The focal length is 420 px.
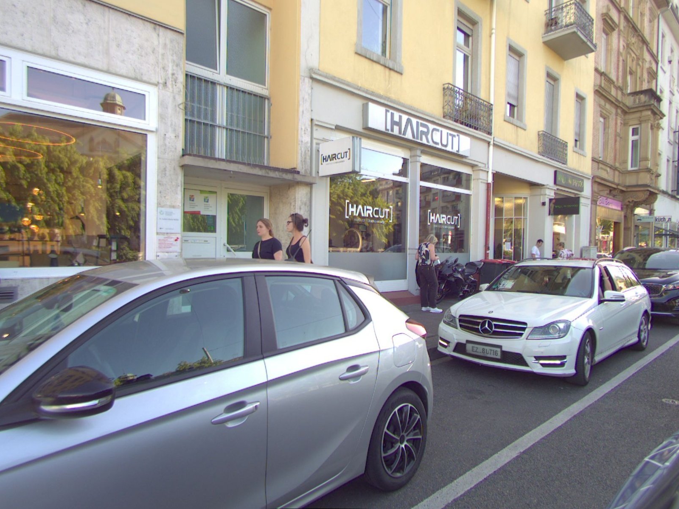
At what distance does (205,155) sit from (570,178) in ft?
49.3

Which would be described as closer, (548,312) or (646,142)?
(548,312)

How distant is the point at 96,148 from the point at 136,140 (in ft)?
8.66

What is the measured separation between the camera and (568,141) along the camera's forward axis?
16294mm

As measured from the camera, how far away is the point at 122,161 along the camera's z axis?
288 inches

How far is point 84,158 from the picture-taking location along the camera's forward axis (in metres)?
9.39

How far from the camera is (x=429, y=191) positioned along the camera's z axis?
1534 cm

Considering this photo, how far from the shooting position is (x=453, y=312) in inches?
228

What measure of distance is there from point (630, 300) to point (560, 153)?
36.8ft

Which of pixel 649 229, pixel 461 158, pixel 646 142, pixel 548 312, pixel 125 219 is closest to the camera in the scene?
pixel 548 312

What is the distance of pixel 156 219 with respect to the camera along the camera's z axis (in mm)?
5946

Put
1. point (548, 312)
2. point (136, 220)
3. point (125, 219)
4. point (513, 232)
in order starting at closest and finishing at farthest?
point (548, 312) → point (136, 220) → point (125, 219) → point (513, 232)

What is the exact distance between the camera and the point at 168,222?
604 centimetres

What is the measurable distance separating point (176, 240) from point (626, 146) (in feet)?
77.3

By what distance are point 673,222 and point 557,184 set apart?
68.6 feet

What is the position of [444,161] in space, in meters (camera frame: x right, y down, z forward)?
(2.73, -2.36, 11.20)

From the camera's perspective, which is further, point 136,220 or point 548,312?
point 136,220

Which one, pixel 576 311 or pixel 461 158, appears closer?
pixel 576 311

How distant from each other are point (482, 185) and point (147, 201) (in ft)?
30.8

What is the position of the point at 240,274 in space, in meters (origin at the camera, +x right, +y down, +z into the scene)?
(-0.51, 0.10, 2.15)

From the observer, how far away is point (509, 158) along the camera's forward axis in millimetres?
13308

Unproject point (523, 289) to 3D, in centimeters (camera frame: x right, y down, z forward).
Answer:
(253, 47, 594)

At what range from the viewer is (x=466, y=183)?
1221 centimetres
